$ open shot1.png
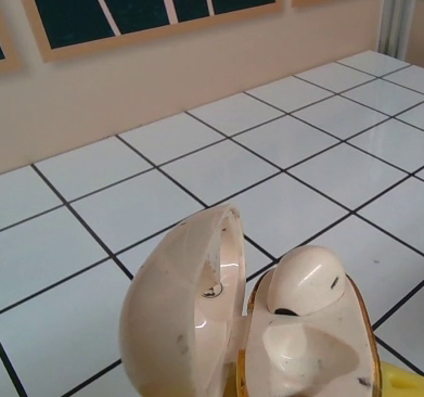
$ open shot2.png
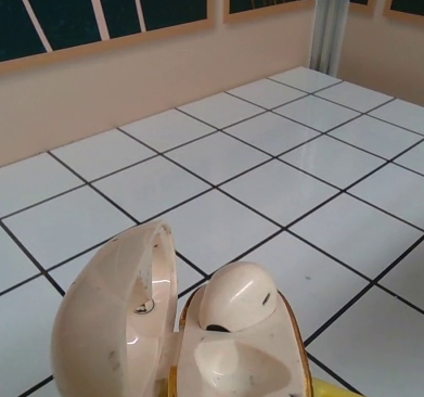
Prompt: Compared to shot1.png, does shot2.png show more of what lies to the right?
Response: Yes

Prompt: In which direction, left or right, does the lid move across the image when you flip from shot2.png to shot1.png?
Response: Right

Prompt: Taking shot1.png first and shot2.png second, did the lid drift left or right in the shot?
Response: Left

